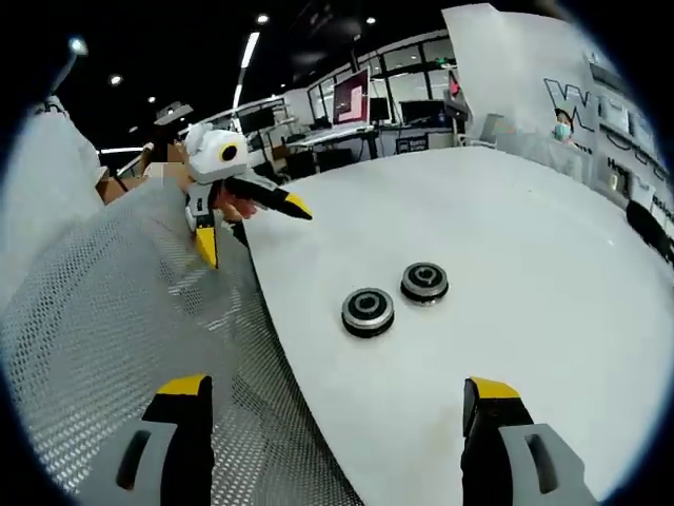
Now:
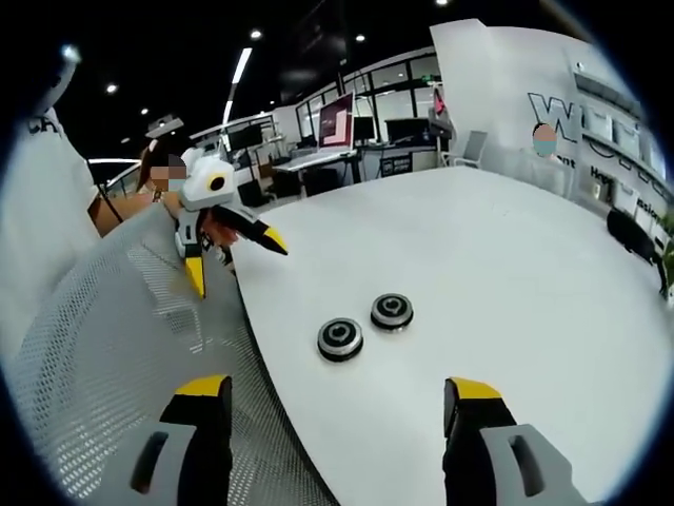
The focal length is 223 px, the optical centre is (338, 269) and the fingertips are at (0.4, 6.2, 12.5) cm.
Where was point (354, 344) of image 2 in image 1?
[384, 318]
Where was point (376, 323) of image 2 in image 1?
[407, 294]
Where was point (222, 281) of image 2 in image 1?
[234, 254]
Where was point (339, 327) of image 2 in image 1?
[367, 297]
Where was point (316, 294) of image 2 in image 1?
[339, 264]
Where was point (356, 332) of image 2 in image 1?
[386, 304]
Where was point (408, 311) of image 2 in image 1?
[443, 281]
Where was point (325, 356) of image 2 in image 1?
[350, 331]
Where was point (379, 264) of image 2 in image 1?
[406, 233]
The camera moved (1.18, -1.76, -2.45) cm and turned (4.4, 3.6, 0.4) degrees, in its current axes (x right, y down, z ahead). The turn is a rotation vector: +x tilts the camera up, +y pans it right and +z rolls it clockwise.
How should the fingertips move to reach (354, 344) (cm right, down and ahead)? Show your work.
In image 1: (384, 318)
Lens distortion: small
Without the rotation = (384, 318) rotated by (-4.4, -3.6, -0.4) degrees = (371, 335)
Disparity in x = 371 − 354 = 17 px
Pixels from centre = 371 − 338 = 33 px
Depth = (focal length × move right − pixels from centre × move ahead) / disparity = (223 × 1.18 − 33 × (-2.45)) / 17 = (263.14 − (-80.85)) / 17 = 343.99 / 17 = 20.2 cm
Right of the camera ≈ 1.5 cm
Down from the camera ≈ 7.1 cm
Offset = (right, down, depth) − fingertips = (1.5, 7.1, 20.2) − (0.4, 6.2, 12.5) = (1.1, 0.9, 7.7) cm
Would closing now pinch that exact spot? no
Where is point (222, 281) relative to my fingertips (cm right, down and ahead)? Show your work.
In image 1: (234, 254)
Lens distortion: small
Without the rotation = (234, 254) rotated by (-4.4, -3.6, -0.4) degrees = (217, 272)
Disparity in y = 272 − 281 = -9 px, too small to triangulate
Depth ≈ 31.5 cm
Right of the camera ≈ -18.2 cm
Down from the camera ≈ 1.9 cm
Offset = (right, down, depth) − fingertips = (-18.2, 1.9, 31.5) − (0.4, 6.2, 12.5) = (-18.6, -4.3, 19.0) cm
Would closing now pinch that exact spot? no
